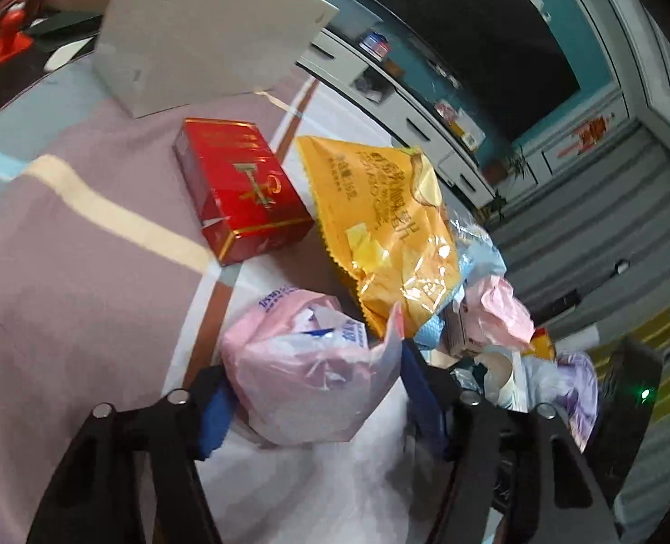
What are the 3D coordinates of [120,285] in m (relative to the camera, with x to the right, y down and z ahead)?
(-0.093, 0.006, 0.095)

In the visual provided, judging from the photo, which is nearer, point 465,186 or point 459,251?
point 459,251

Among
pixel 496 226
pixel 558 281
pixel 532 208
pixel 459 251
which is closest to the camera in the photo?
pixel 459 251

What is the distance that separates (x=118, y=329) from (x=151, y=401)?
0.033 metres

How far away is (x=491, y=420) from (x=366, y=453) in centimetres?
10.1

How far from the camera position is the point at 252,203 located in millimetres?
137

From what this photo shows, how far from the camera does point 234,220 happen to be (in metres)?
0.124

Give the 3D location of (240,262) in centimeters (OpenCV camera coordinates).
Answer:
(-5.0, -0.5, 14.3)

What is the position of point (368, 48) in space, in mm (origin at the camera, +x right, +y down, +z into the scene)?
(215, -1338, 1268)

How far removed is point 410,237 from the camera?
15.0cm

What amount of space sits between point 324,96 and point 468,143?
1.984m

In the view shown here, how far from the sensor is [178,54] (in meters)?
0.111

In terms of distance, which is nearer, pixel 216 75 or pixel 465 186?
pixel 216 75

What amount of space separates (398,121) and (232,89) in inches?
67.39

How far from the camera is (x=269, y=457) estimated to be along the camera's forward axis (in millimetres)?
104

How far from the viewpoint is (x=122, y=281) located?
0.316ft

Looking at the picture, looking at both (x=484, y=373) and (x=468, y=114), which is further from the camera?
(x=468, y=114)

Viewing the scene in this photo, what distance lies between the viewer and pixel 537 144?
70.37 inches

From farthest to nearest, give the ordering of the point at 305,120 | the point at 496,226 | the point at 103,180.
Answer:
1. the point at 496,226
2. the point at 305,120
3. the point at 103,180

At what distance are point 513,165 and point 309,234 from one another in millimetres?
2550

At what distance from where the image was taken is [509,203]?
2.342 m

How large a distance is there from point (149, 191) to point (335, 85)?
5.626ft

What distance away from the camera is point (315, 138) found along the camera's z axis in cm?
11.0
